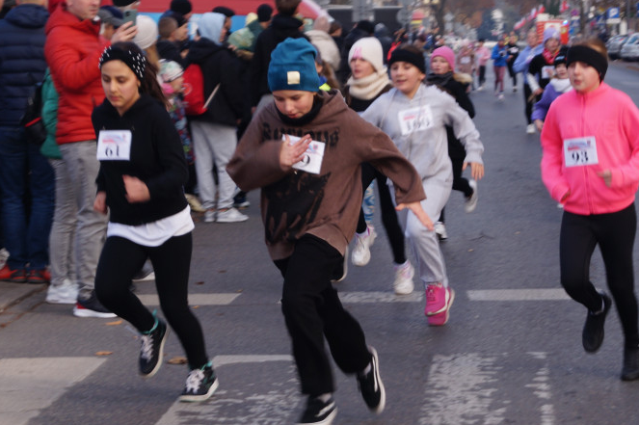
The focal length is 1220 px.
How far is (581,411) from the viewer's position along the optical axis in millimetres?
5527

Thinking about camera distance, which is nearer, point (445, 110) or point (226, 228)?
point (445, 110)

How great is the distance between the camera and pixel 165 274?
5847 millimetres

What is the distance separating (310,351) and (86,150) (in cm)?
322

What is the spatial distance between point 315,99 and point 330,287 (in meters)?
0.84

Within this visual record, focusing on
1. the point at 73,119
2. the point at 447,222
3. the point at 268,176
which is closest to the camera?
the point at 268,176

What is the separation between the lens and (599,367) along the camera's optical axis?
20.7 ft

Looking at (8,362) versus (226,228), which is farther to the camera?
(226,228)

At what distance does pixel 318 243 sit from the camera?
526cm

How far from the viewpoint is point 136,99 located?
5.86m

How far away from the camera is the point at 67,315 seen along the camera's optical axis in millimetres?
8164

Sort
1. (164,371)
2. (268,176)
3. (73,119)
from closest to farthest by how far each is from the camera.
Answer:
(268,176) → (164,371) → (73,119)

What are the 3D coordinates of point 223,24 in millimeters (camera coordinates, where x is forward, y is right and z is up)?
(12817, -1020, 1988)

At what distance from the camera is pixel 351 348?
5441 millimetres

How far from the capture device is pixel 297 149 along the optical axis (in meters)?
5.13

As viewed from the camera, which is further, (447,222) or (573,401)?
(447,222)

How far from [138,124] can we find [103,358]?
170cm

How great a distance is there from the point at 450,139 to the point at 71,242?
328cm

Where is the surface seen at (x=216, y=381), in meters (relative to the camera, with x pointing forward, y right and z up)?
(6.02, -0.51, -0.83)

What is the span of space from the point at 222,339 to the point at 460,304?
170 cm

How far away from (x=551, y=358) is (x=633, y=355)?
565 millimetres

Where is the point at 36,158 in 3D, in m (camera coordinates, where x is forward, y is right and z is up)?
(8.80, -2.05, 0.39)

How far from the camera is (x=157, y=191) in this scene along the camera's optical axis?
566 cm
